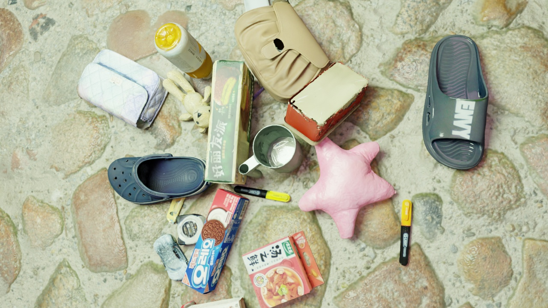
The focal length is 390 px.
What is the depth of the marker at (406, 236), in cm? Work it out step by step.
Edge pixels: (407, 199), (404, 265)
Actual span across the view: about 12.5 cm
Apparent span = sqrt((407 - 404)^2 + (265 - 199)^2) = 66 px
Distance from the camera = focal length * actual span / apparent span = 390 * 12.5 / 66 = 73.9 cm
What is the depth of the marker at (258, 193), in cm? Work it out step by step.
Edge pixels: (233, 189), (290, 198)
Actual span across the view: about 12.1 cm
Apparent span = sqrt((290 - 233)^2 + (198 - 189)^2) = 58 px
Distance from the camera = focal length * actual span / apparent span = 390 * 12.1 / 58 = 81.4 cm
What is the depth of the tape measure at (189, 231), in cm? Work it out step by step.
Edge pixels: (191, 214), (191, 244)
Actual span across the view: about 6.5 cm
Apparent span = 244 - 214 = 30 px
Distance from the camera = focal length * actual span / apparent span = 390 * 6.5 / 30 = 84.5 cm
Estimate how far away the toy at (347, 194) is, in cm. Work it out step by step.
Edge pixels: (347, 149), (347, 238)
Actual span across the view: about 17.0 cm
Apparent span = 238 - 149 = 89 px
Distance from the camera = focal length * actual span / apparent span = 390 * 17.0 / 89 = 74.5 cm
